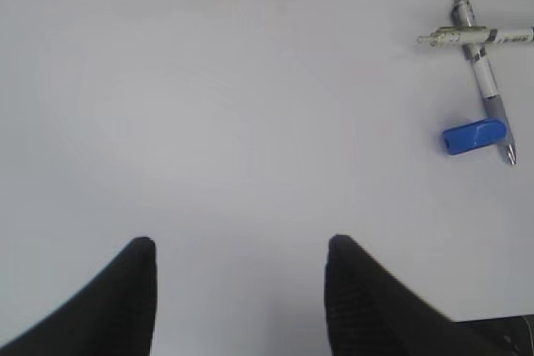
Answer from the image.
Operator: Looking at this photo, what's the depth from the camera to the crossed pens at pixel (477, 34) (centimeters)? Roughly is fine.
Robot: Around 36cm
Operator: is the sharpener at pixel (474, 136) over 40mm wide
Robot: Nope
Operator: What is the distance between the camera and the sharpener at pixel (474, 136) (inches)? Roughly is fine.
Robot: Around 13in
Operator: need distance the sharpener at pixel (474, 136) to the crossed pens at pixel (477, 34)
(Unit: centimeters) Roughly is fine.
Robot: Around 8cm
